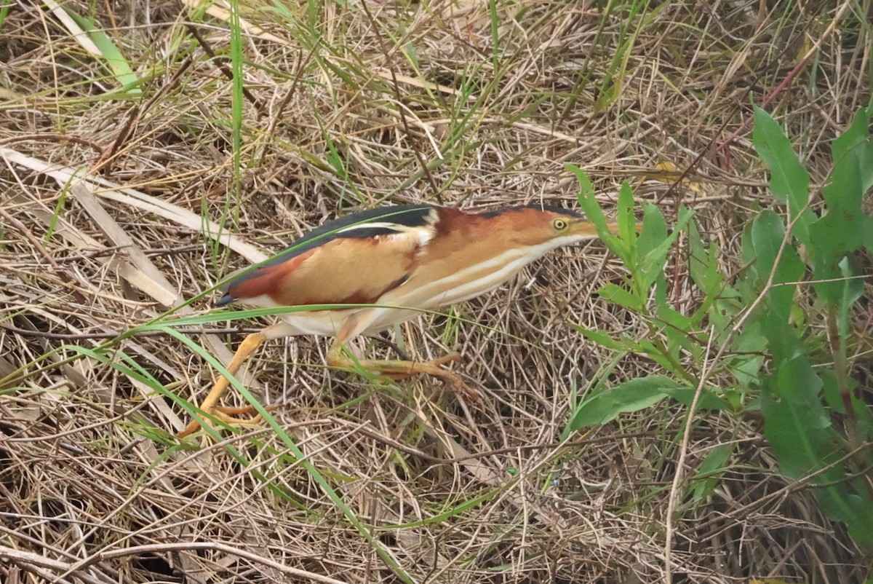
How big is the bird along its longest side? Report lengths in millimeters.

312 millimetres

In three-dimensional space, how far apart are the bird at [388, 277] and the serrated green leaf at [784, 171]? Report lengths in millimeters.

255 millimetres

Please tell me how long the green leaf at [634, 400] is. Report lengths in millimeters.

90 millimetres

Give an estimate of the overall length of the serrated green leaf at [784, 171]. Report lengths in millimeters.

87 millimetres

